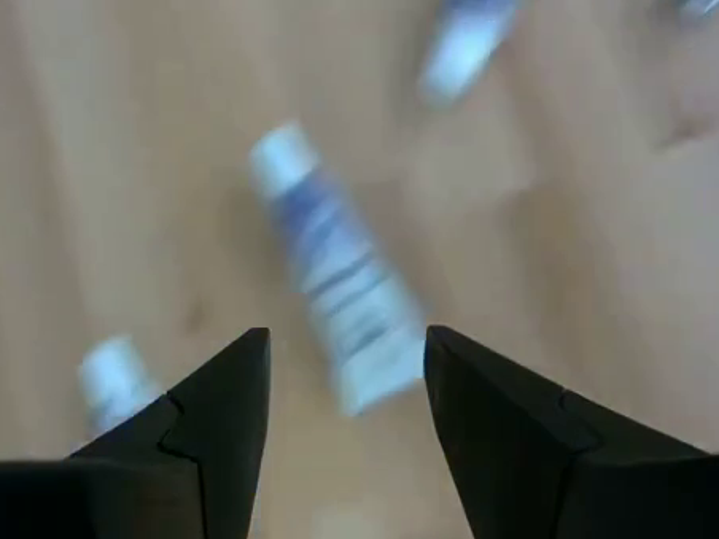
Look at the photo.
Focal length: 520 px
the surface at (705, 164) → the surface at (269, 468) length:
189 millimetres
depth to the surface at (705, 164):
190 millimetres
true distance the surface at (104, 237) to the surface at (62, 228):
19 millimetres
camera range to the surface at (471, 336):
191 millimetres
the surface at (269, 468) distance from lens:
192 millimetres
